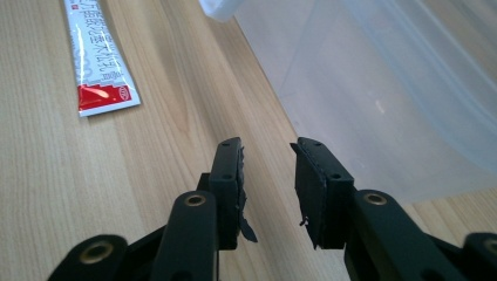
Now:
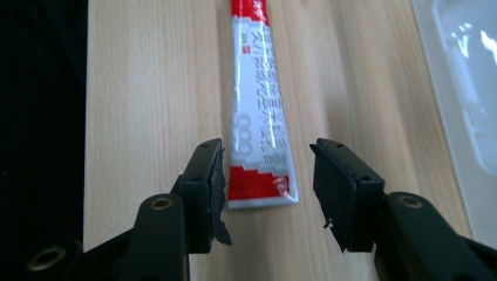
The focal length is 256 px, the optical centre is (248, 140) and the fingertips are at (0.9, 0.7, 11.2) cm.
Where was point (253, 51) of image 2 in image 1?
[80, 7]
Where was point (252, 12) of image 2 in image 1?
out of view
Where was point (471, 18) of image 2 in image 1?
out of view
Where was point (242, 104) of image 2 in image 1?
[77, 42]
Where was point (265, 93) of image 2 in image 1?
[95, 32]
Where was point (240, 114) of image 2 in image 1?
[77, 49]
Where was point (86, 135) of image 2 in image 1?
out of view
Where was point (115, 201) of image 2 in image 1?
out of view
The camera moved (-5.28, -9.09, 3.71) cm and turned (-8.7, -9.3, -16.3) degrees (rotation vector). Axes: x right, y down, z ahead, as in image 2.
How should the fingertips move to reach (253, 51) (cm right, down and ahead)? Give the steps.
Same point in image 1: (80, 7)
Lens distortion: small
Corrected for the turn = (80, 7) rotated by (8.7, 9.3, 16.3) degrees = (169, -72)
Disparity in y = -72 − 51 = -123 px
Pixels from centre = -72 − 140 = -212 px
Depth = (focal length × move down − pixels from centre × move ahead) / disparity = (256 × (-9.09) − (-212) × 3.71) / (-123) = (-2327.04 − (-786.52)) / (-123) = -1540.52 / (-123) = 12.5 cm
Right of the camera = (x − centre x) × depth / focal length = (253 − 248) × 12.5 / 256 = 0.2 cm
Down from the camera = (y − centre y) × depth / focal length = (51 − 140) × 12.5 / 256 = -4.3 cm
Offset = (right, down, depth) − fingertips = (0.2, -4.3, 12.5) − (0.9, 0.7, 11.2) = (-0.7, -5.0, 1.3) cm
Between the fingers? no
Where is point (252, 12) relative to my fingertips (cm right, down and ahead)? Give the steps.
Same point in image 1: out of view, so can't triangulate
Estimated depth ≈ 12.6 cm
Right of the camera = (x − centre x) × depth / focal length = (252 − 248) × 12.6 / 256 = 0.2 cm
Down from the camera = (y − centre y) × depth / focal length = (12 − 140) × 12.6 / 256 = -6.3 cm
Offset = (right, down, depth) − fingertips = (0.2, -6.3, 12.6) − (0.9, 0.7, 11.2) = (-0.7, -7.0, 1.4) cm
Between the fingers? no
